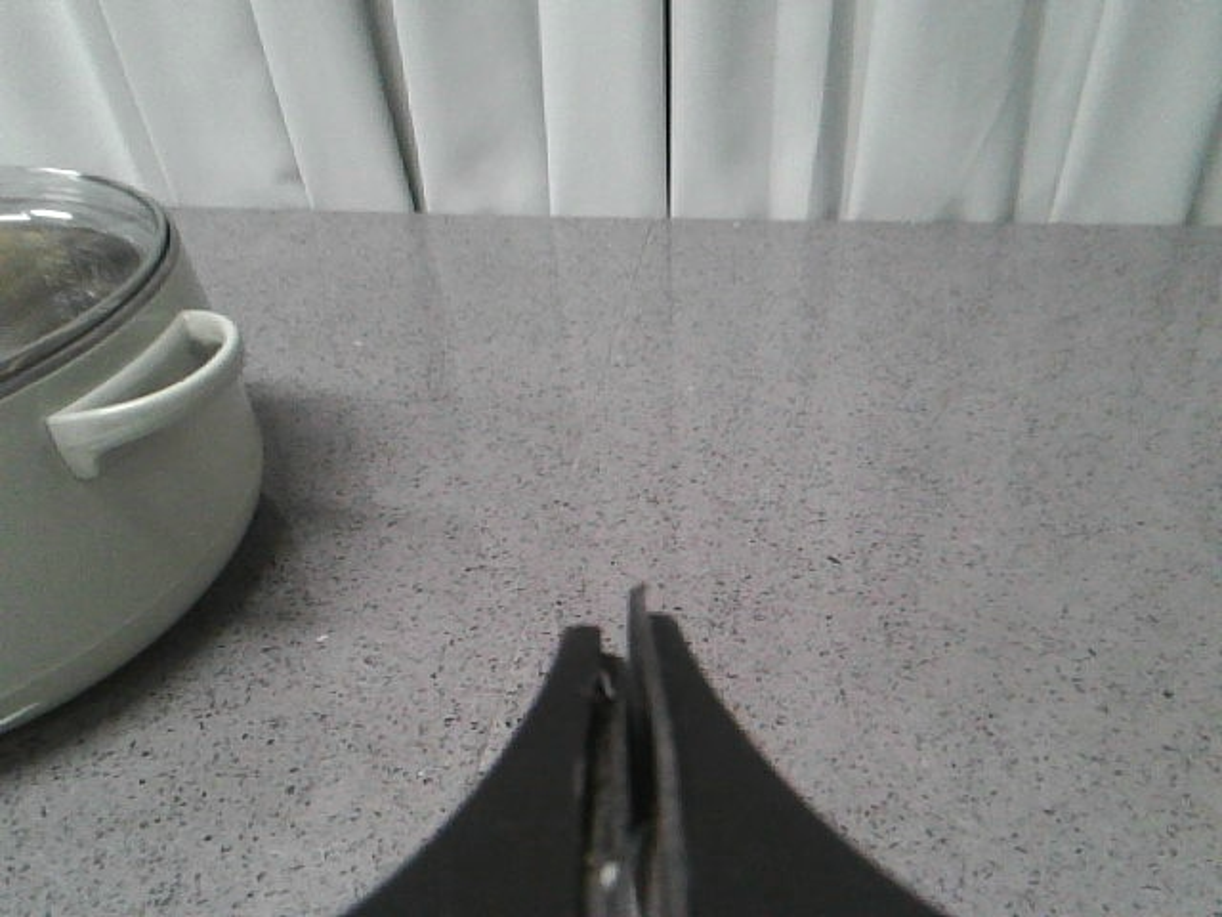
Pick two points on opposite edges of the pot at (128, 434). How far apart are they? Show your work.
Real span ≈ 19.3 cm
Opposite edges: (130, 190), (130, 656)
Span in the image = 656 - 190 = 466 px
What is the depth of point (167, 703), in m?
0.354
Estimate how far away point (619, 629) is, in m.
0.372
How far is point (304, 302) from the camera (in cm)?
62.0
